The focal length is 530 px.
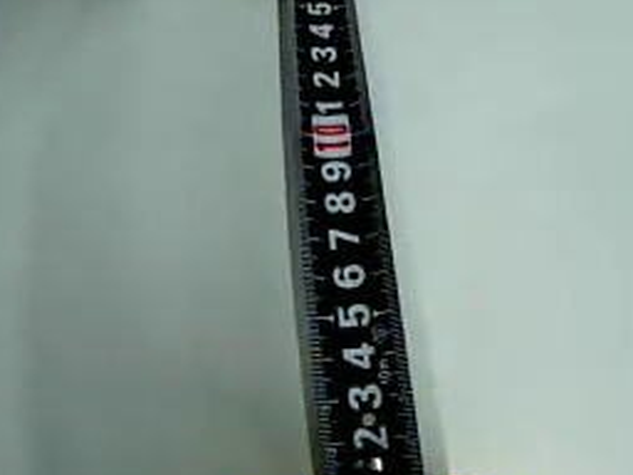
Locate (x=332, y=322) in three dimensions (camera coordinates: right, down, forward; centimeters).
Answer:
(0.4, 2.0, 12.1)

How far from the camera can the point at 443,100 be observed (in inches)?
6.12

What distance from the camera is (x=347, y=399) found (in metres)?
0.114

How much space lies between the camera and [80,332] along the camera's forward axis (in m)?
0.152

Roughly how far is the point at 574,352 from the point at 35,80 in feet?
0.706

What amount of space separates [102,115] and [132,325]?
7.6cm

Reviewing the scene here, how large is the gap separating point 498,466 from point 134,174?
0.140m

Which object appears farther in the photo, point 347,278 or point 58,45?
point 58,45

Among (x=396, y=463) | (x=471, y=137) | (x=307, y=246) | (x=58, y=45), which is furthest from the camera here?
(x=58, y=45)

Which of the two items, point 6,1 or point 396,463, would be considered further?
point 6,1

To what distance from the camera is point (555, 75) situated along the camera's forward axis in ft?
0.501

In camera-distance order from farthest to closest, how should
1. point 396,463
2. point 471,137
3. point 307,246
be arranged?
point 471,137, point 307,246, point 396,463

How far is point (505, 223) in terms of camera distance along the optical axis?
0.465 ft

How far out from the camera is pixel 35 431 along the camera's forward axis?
5.69 inches

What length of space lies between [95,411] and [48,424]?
2.0cm

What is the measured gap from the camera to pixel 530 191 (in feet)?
0.470

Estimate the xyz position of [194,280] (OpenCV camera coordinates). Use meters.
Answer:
(-0.036, 0.013, 0.151)

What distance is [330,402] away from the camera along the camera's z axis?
0.375 ft

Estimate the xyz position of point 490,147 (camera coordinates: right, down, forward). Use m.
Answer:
(0.052, -0.027, 0.149)

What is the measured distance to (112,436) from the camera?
0.141m

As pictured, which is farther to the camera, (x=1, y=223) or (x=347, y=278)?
(x=1, y=223)

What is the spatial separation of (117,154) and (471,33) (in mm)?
126
